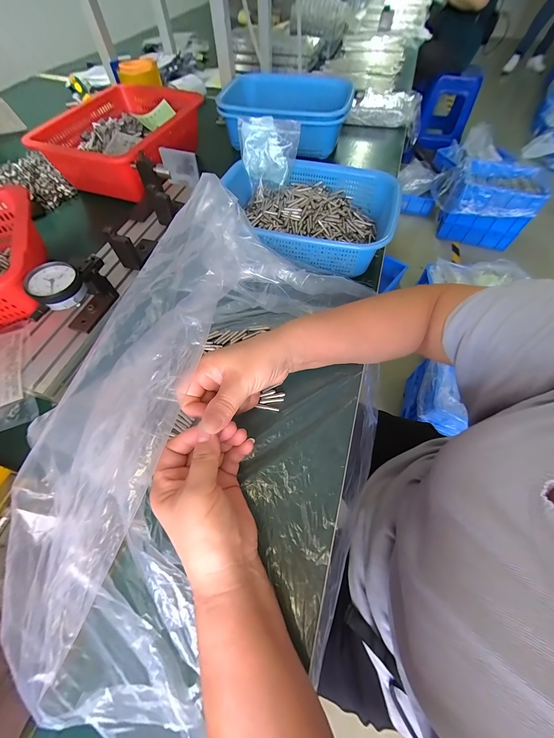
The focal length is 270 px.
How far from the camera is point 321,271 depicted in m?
0.414

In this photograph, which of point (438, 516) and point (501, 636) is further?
point (438, 516)

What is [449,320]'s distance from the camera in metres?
0.294

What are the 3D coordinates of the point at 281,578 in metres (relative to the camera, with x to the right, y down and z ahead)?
(0.004, 0.192, 0.246)

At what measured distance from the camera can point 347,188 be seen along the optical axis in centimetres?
46.2

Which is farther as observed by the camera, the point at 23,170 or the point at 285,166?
the point at 23,170

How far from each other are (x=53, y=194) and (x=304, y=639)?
81.9cm

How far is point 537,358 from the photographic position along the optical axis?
8.88 inches

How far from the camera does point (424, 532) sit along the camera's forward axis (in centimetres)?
24.0

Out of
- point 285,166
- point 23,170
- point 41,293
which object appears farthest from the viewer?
point 23,170

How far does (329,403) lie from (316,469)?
0.077m

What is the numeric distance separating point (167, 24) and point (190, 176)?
3.086 ft

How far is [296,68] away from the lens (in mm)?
845

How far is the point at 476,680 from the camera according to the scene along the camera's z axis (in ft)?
0.519

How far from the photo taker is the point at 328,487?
284mm

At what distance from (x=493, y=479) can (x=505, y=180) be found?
1867 millimetres

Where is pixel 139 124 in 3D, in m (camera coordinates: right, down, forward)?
(-0.286, -0.511, 0.562)

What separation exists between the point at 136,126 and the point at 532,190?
177.9 centimetres

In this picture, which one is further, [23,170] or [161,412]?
[23,170]

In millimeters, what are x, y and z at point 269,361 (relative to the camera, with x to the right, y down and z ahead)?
(-7, -7, 257)

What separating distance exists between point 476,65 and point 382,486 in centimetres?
239.1

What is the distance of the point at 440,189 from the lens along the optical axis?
1567 mm

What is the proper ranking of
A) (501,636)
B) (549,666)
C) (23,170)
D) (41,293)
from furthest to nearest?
(23,170), (41,293), (501,636), (549,666)
